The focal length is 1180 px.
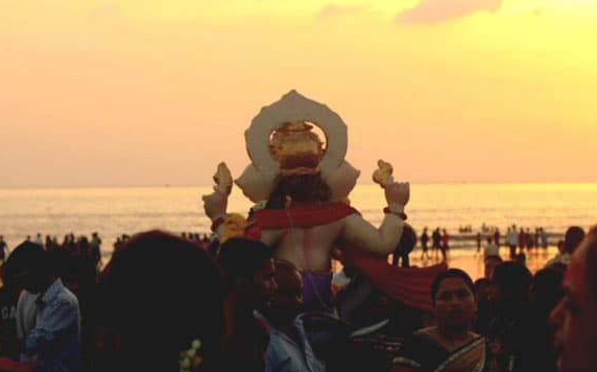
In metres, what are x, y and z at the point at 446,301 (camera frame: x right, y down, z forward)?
(0.70, 0.54, 5.57)

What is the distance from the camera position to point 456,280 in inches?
225

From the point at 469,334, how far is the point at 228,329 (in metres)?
2.75

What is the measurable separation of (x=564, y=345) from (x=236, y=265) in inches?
91.6

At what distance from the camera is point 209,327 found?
2890 millimetres

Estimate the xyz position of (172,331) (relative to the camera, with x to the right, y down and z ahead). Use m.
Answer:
(-0.30, 0.35, 2.83)

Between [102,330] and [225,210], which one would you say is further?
[225,210]

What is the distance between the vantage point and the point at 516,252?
2147 inches

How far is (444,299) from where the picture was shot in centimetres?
560

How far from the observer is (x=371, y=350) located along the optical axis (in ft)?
20.1

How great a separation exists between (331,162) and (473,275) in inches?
1262

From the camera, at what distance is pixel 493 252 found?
19932mm

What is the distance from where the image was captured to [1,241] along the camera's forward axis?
4658 centimetres

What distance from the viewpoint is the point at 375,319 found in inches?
303

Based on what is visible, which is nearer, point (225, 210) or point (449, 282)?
point (449, 282)

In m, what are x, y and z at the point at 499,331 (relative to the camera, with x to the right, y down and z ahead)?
(1.21, 0.87, 7.10)

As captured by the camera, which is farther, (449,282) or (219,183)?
(219,183)

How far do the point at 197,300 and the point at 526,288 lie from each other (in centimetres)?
491

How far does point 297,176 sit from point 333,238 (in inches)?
22.1

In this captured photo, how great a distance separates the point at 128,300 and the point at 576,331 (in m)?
1.04

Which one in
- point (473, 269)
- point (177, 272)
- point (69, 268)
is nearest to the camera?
point (177, 272)

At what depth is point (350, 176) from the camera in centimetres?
851

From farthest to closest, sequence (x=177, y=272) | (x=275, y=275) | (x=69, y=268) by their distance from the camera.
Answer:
1. (x=69, y=268)
2. (x=275, y=275)
3. (x=177, y=272)
